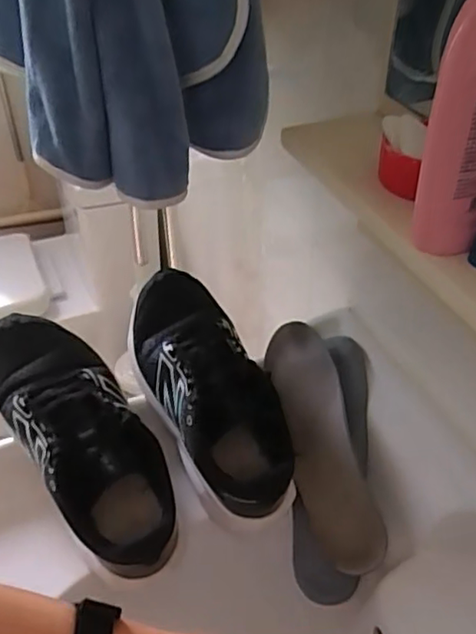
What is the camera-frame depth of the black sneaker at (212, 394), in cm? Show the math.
Opposite edges: (150, 280), (277, 513)
Actual span across the line of sight ≈ 25.3 cm
Apparent span = sqrt((277 - 150)^2 + (513 - 280)^2) = 265 px
Focal length ≈ 600 px
Depth = focal length * actual span / apparent span = 600 * 25.3 / 265 = 57.3 cm
